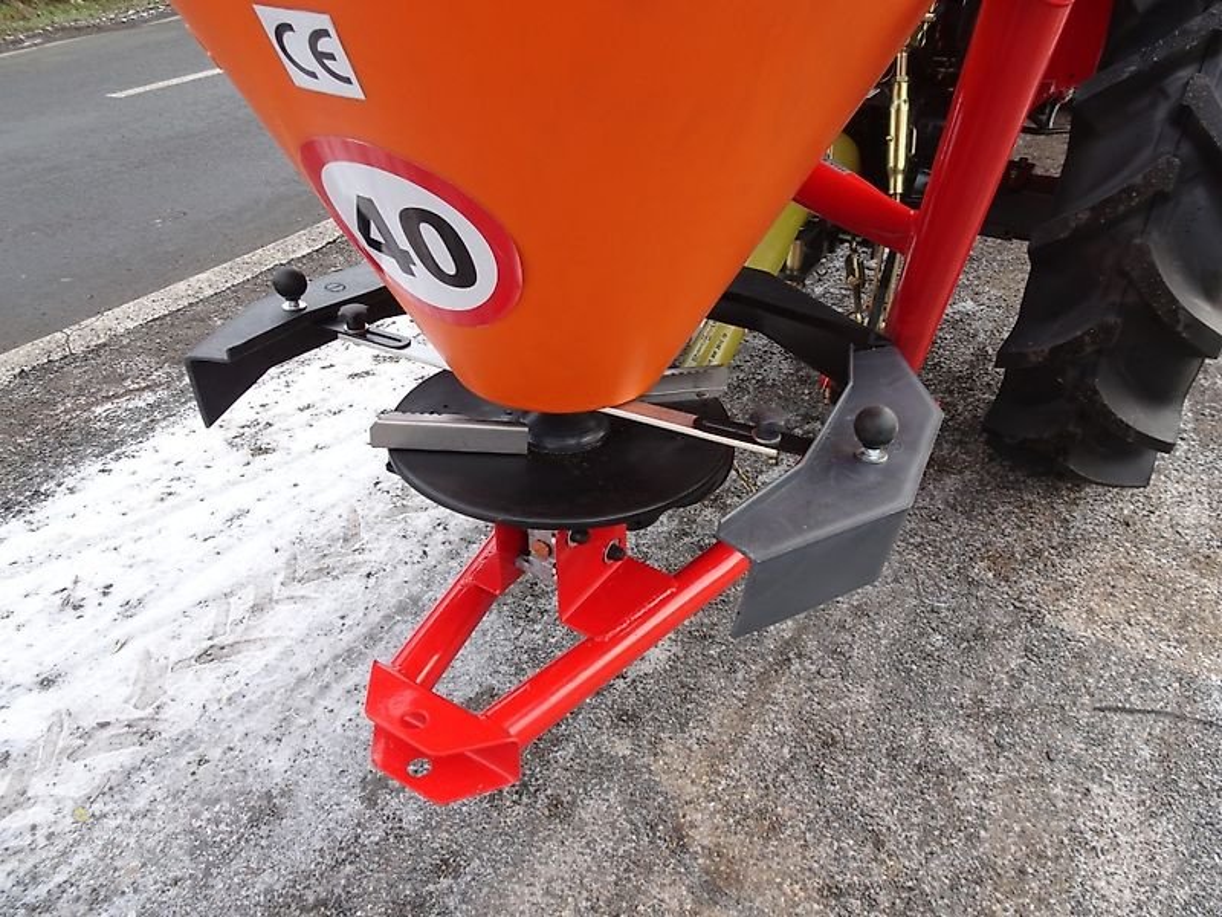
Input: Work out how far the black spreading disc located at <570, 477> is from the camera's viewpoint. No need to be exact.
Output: I'd estimate 152 cm.
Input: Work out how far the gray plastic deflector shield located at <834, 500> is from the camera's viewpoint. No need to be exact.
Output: I'd estimate 134 cm.
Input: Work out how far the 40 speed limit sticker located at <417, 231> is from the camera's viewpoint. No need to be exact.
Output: I'd estimate 121 cm.
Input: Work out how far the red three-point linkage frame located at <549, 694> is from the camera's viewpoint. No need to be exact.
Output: I'd estimate 145 cm.
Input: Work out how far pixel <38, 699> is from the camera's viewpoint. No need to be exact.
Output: I'd estimate 183 cm.
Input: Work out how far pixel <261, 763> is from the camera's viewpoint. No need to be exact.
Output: I'd estimate 175 cm.
